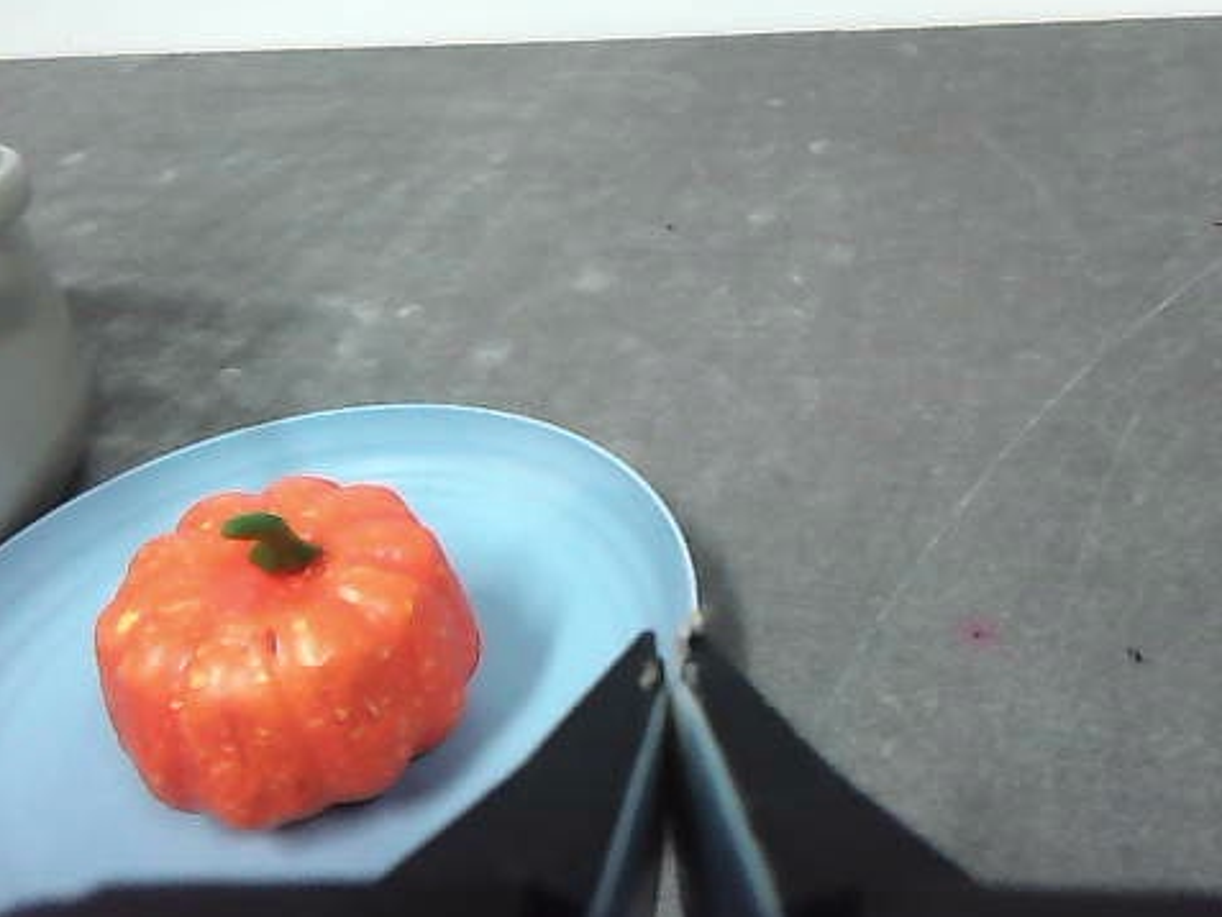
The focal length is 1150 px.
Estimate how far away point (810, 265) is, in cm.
46.3
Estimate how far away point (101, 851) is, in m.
0.259
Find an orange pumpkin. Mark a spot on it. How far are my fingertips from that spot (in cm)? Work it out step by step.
Where the fingertips would meet: pixel (670, 660), depth ≈ 13.4 cm
Orange pumpkin: pixel (288, 644), depth ≈ 23.2 cm
Forward = object depth - fingertip depth = 23.2 - 13.4 = 9.8 cm
Right of the fingertips ≈ -7.7 cm
Down from the fingertips ≈ 1.6 cm
Straight-line distance = sqrt(forward^2 + right^2 + down^2) = sqrt(9.8^2 + (-7.7)^2 + 1.6^2) = 12.6 cm
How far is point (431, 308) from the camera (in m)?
0.464
